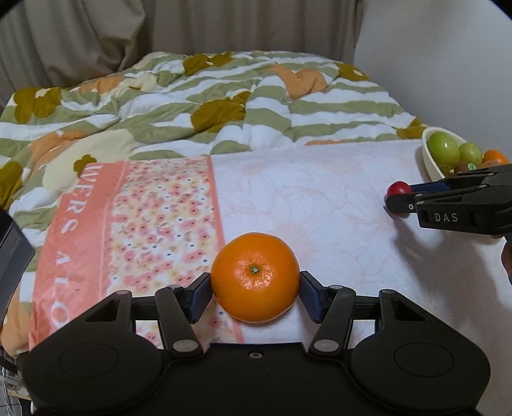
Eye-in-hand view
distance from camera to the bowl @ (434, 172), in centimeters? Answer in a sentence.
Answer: The bowl @ (434, 172) appears at a camera distance of 23.1 centimeters.
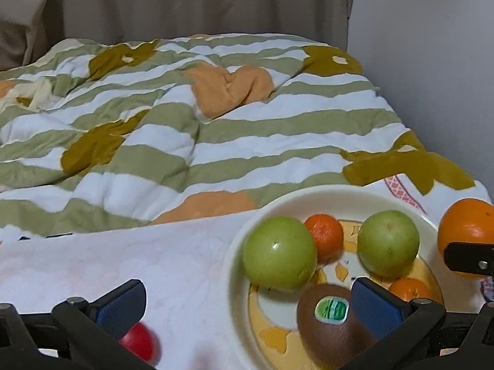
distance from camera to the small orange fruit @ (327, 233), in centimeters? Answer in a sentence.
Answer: The small orange fruit @ (327, 233) appears at a camera distance of 26.0 centimeters.
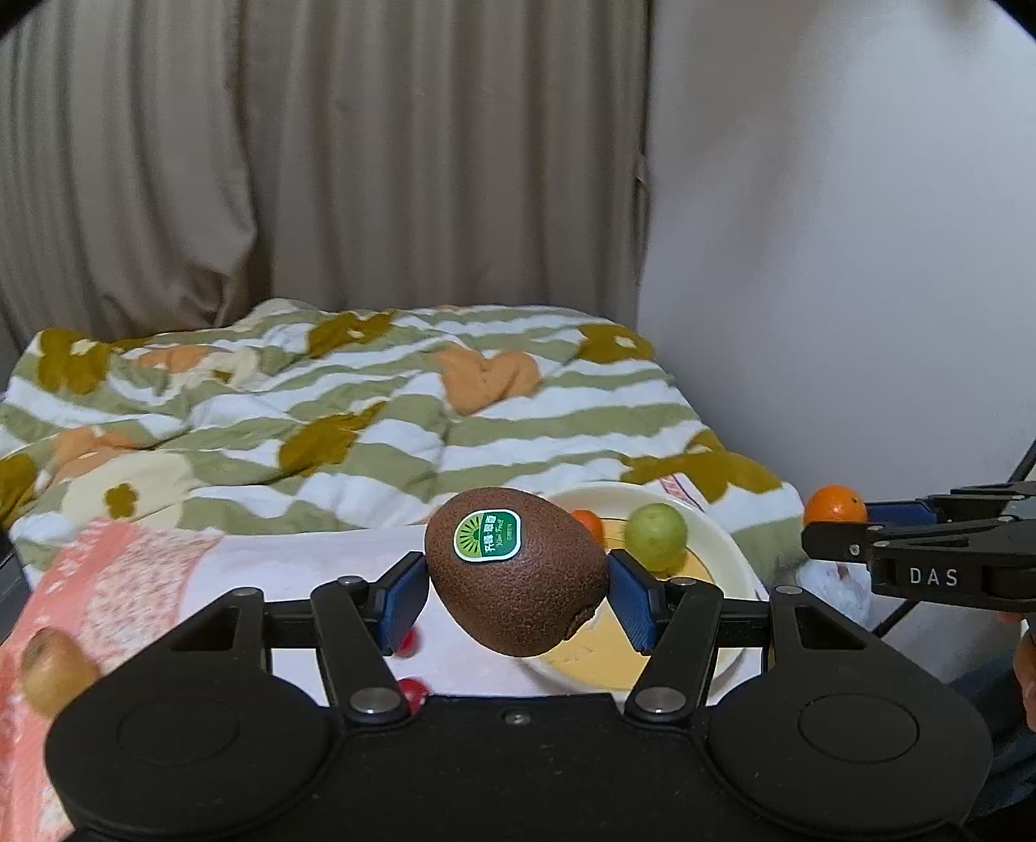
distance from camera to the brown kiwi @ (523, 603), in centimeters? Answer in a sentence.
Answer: The brown kiwi @ (523, 603) appears at a camera distance of 13.0 centimeters.
